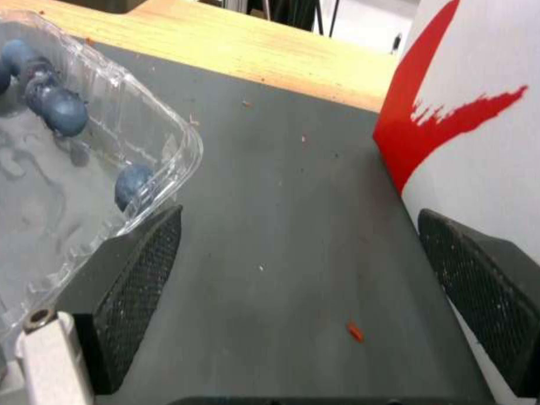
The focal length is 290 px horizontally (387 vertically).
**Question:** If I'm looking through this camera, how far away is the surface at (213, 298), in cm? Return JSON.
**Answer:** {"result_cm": 13.1}

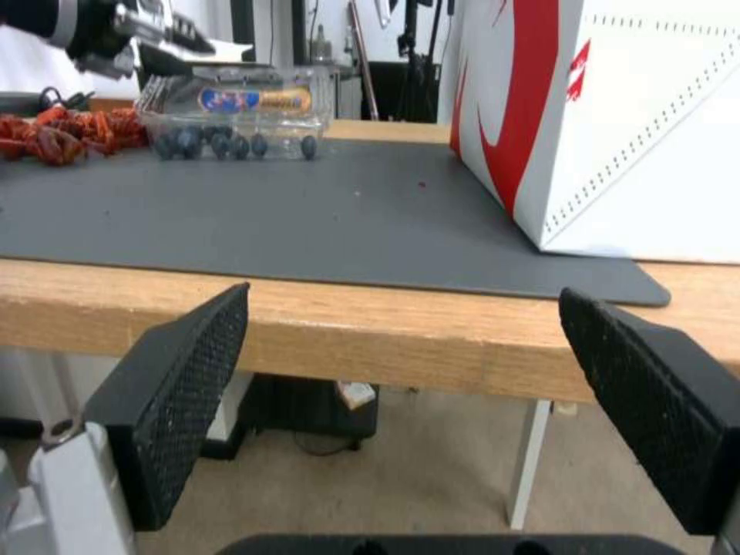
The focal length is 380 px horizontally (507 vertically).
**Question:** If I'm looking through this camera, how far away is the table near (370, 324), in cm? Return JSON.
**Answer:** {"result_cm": 14.7}

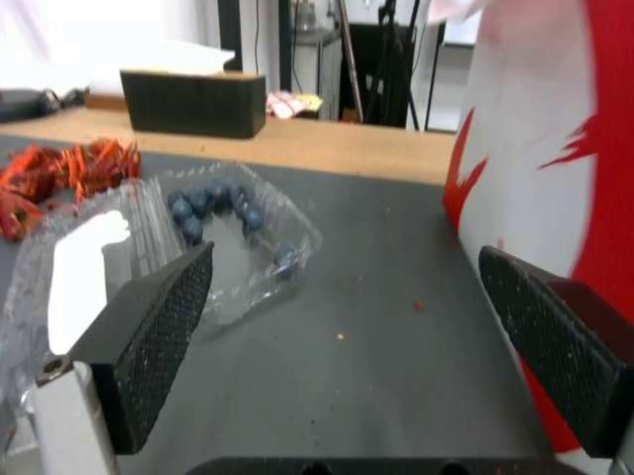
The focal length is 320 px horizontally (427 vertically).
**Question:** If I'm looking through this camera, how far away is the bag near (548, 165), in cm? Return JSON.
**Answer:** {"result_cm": 16.2}

